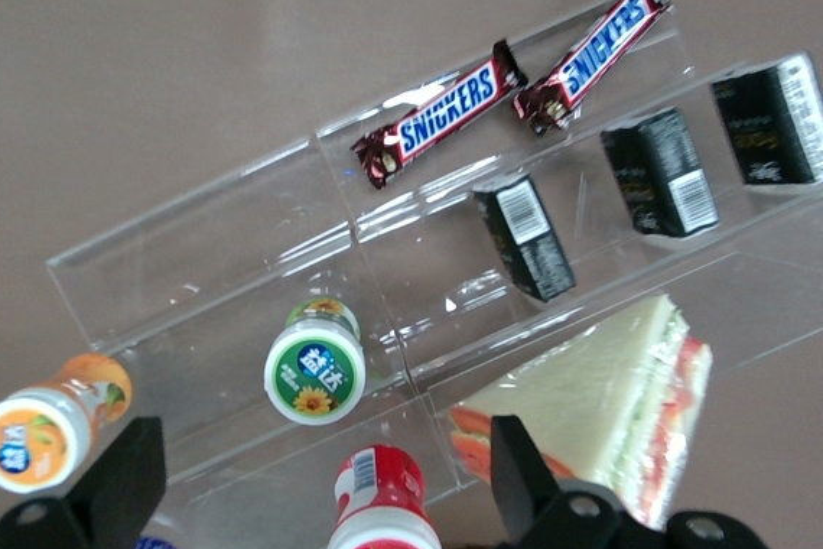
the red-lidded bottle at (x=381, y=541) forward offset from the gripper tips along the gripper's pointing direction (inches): 3
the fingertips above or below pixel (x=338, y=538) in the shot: above
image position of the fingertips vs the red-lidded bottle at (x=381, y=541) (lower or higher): higher
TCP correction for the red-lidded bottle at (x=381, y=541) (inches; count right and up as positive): [+1, -4]
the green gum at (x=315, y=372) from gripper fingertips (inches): 6
